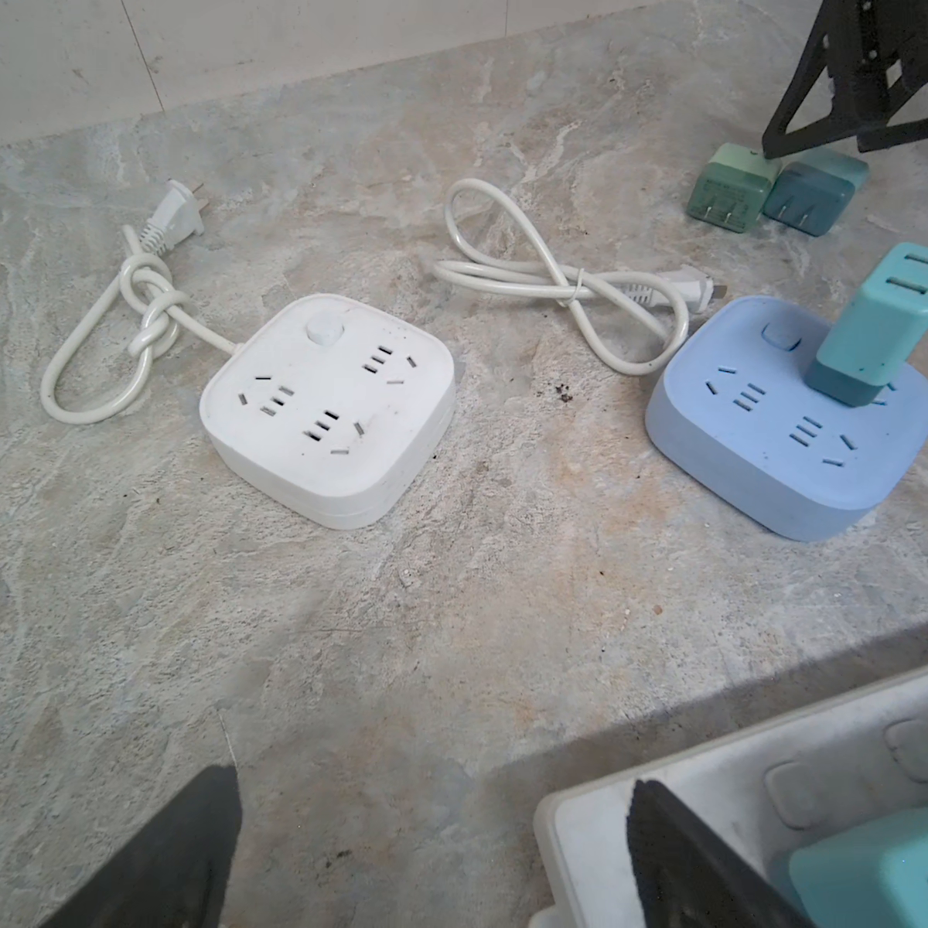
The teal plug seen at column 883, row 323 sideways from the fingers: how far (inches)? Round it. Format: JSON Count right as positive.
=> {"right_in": 7}
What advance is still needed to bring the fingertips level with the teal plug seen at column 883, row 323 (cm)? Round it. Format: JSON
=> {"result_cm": 13}
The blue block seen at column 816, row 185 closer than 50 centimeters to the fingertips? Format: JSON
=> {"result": true}
